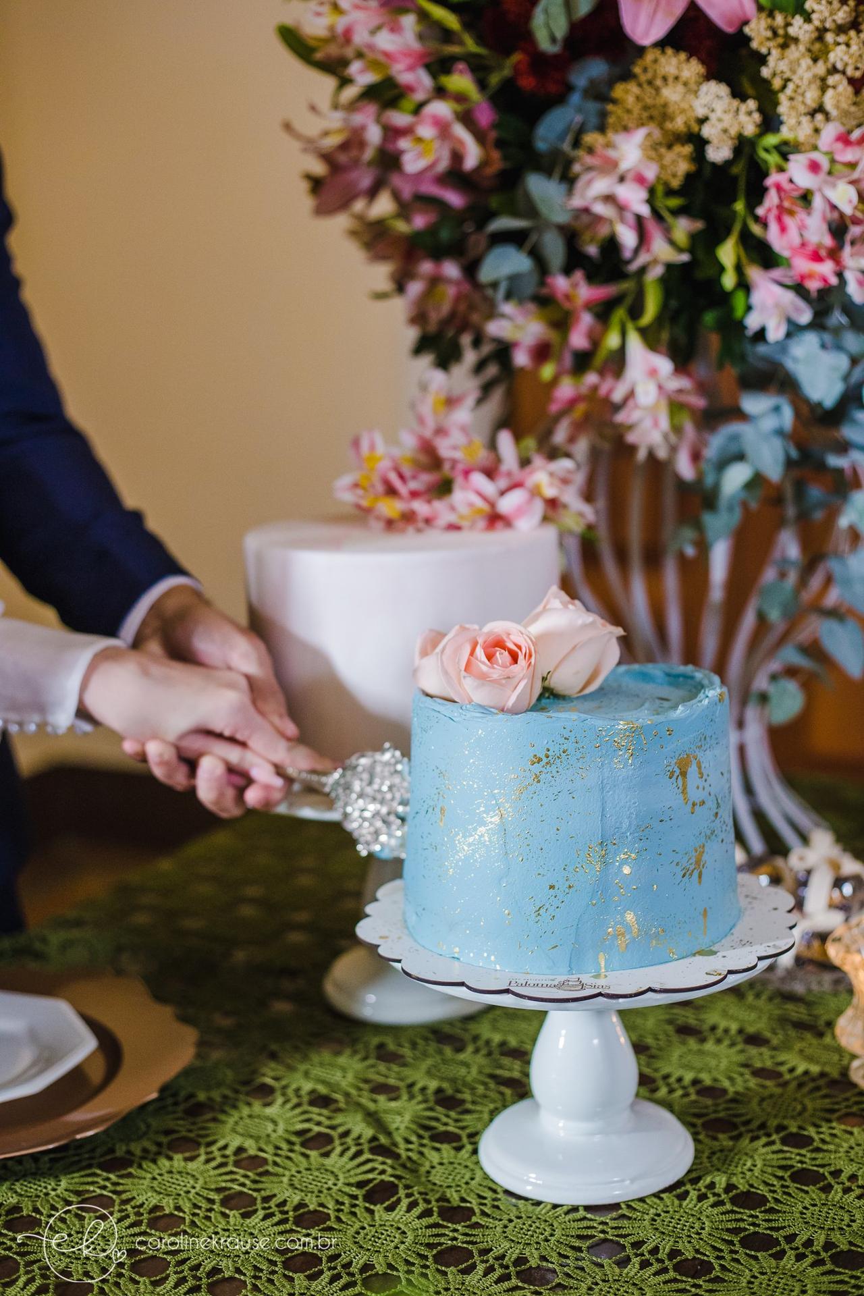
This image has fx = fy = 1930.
**Question:** Would a 4 inches slot accommodate the blue frosted cake @ 576,826 widthwise? Return JSON.
**Answer:** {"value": false}

**Question:** Not the length, the width: how wide is the white cake stand @ 587,1055 (inches)? Roughly is fine. Return JSON.
**Answer:** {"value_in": 8}

**Question:** In this image, is the cake server @ 367,798 narrower than 4 inches? Return JSON.
**Answer:** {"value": true}

